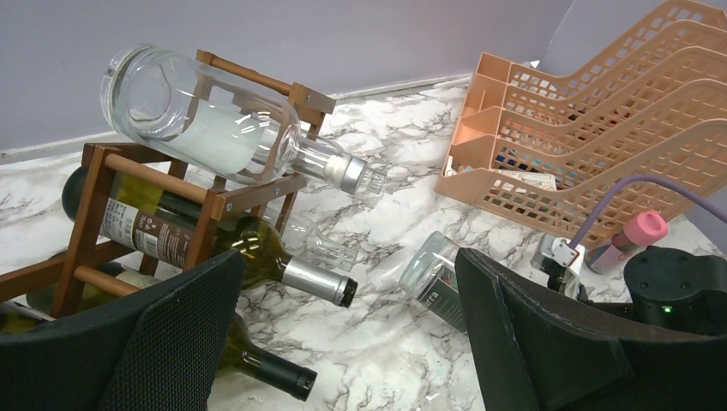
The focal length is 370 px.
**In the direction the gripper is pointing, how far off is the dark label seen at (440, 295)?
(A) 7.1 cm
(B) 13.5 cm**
(B) 13.5 cm

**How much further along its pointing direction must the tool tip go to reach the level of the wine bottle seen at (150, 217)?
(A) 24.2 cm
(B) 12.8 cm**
(B) 12.8 cm

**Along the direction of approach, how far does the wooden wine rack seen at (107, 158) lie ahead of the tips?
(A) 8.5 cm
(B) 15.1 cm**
(B) 15.1 cm

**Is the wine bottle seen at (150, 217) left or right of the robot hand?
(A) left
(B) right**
(A) left

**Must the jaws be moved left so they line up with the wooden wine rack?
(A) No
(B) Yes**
(B) Yes

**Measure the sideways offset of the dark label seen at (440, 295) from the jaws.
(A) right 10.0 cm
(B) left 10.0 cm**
(A) right 10.0 cm

